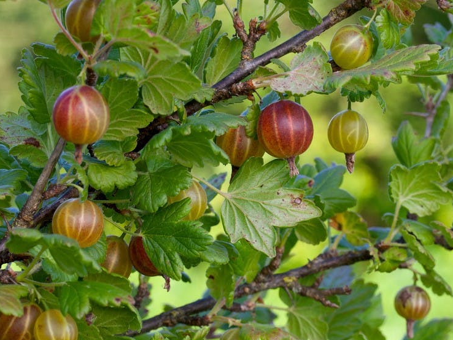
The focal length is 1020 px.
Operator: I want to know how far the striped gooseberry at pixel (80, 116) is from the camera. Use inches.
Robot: Its depth is about 12.7 inches.
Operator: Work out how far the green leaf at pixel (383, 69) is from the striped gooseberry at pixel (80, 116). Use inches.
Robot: Straight line: 4.2 inches.
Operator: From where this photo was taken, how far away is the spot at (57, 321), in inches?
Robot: The spot at (57, 321) sits about 13.3 inches away.
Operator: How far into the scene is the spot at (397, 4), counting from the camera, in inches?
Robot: It's 14.6 inches away.
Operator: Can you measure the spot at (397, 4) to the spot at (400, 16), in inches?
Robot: I'd say 0.2 inches.
